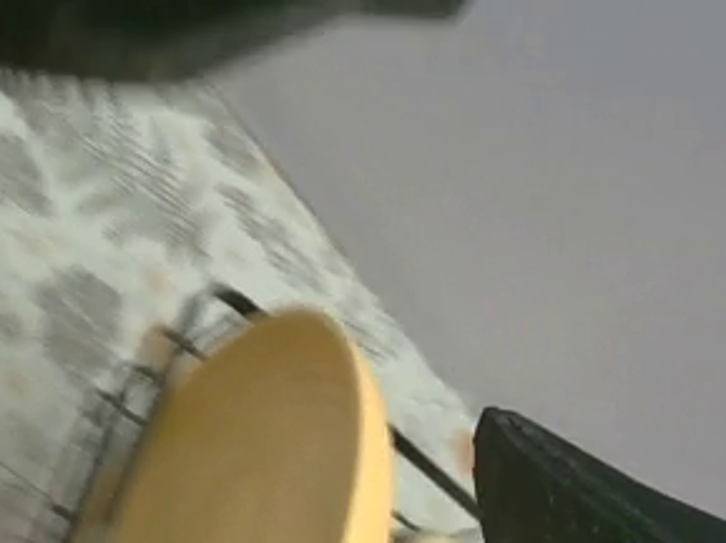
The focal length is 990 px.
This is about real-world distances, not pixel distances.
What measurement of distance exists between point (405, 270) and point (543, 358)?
0.12 meters

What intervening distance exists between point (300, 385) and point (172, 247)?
0.29 meters

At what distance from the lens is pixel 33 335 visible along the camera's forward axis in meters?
0.46

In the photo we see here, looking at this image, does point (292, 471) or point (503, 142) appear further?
point (503, 142)

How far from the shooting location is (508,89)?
61.0 cm

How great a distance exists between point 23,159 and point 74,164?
3.3 cm

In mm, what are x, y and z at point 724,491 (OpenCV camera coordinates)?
(265, 164, 776)

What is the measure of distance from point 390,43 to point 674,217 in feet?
0.66

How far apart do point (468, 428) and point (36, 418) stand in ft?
1.25

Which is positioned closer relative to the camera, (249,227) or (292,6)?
(292,6)

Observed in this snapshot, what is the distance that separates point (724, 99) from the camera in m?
0.58

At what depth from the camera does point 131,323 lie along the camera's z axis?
20.16 inches

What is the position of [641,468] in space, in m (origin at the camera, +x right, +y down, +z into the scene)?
(0.209, 0.151, 0.786)

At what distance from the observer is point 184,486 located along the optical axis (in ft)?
1.07

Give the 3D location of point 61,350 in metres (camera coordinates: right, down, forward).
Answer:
(-0.148, 0.039, 0.468)

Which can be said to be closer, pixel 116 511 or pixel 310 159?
pixel 116 511

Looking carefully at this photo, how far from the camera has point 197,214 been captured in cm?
58.0

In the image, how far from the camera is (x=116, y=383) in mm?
490

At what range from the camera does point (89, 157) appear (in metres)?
0.52

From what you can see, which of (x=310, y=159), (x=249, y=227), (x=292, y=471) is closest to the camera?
(x=292, y=471)

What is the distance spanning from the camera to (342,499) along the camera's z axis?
0.744ft

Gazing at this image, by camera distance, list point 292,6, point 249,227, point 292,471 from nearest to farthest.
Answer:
point 292,6 < point 292,471 < point 249,227

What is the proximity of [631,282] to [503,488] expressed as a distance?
1.840 feet
